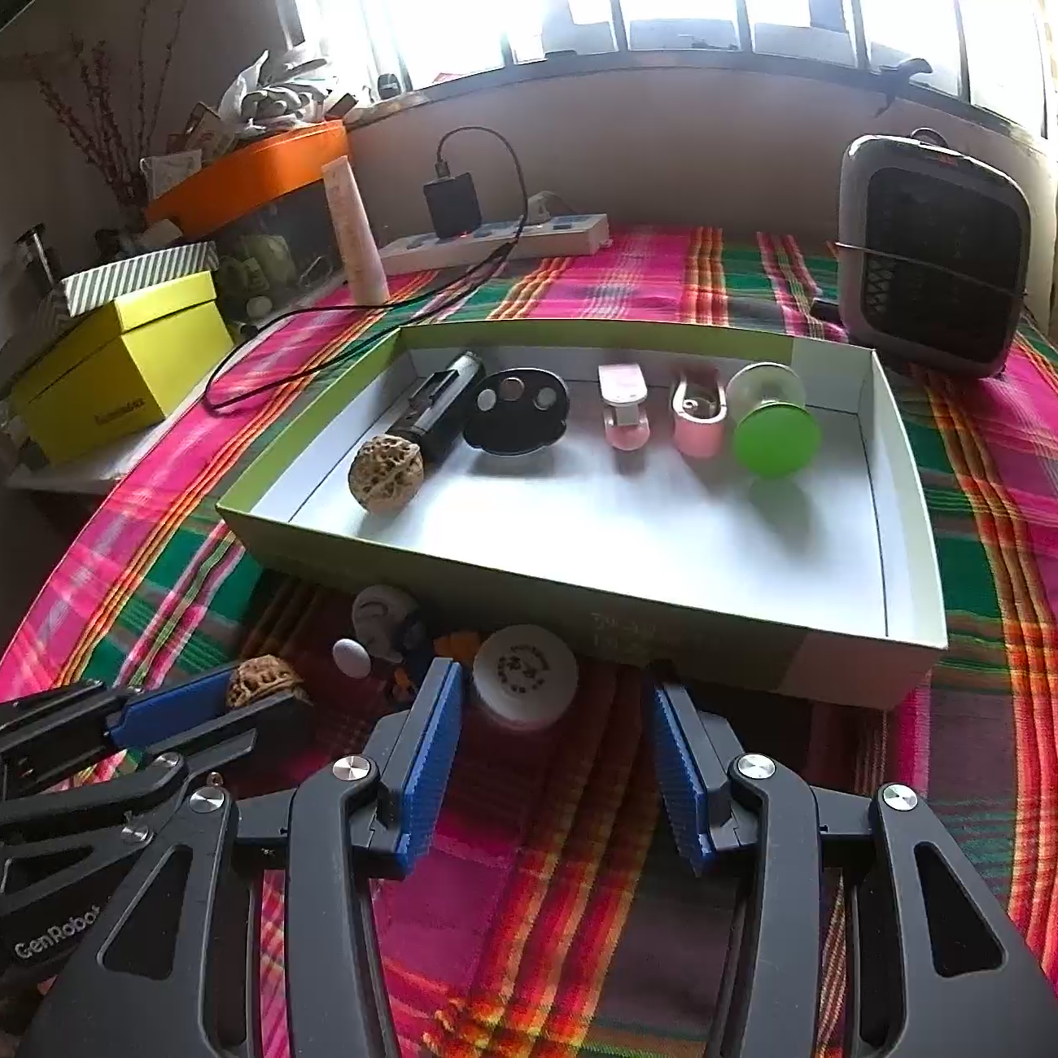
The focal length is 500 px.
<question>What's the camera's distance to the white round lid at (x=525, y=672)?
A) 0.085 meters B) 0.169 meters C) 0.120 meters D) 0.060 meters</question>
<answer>C) 0.120 meters</answer>
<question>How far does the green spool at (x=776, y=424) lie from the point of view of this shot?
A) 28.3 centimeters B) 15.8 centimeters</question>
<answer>B) 15.8 centimeters</answer>
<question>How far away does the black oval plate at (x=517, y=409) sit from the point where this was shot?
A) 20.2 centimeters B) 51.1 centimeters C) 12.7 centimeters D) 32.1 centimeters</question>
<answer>A) 20.2 centimeters</answer>
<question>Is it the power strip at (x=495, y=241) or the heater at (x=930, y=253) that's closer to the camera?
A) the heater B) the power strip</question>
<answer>A) the heater</answer>
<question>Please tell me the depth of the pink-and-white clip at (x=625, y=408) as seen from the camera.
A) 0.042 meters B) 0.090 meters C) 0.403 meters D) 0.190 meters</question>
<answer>D) 0.190 meters</answer>
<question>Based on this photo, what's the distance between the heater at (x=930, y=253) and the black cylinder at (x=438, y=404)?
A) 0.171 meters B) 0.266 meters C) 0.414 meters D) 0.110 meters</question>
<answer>B) 0.266 meters</answer>
